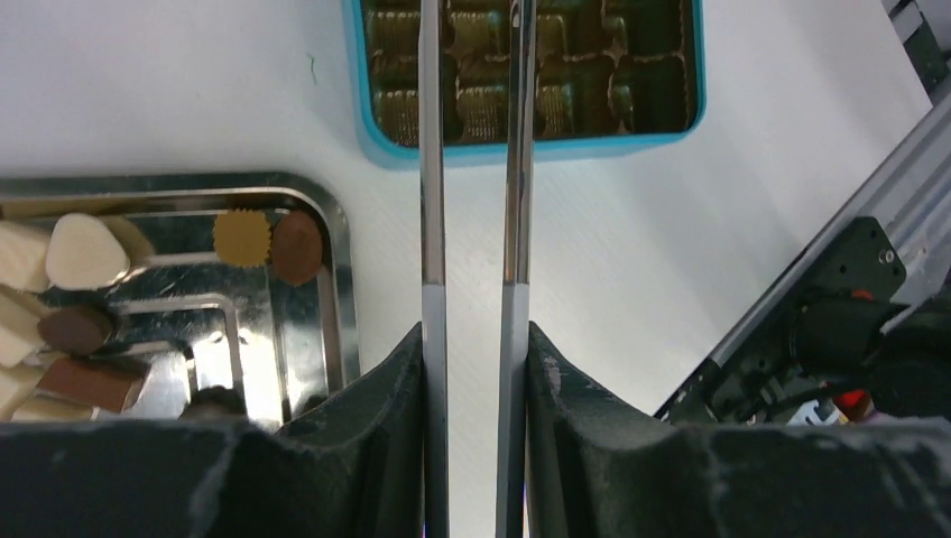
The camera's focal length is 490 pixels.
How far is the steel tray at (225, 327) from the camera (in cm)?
25.3
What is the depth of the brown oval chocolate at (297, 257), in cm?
25.2
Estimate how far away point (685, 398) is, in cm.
34.4
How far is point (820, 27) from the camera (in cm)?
35.4
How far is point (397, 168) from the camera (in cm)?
27.0
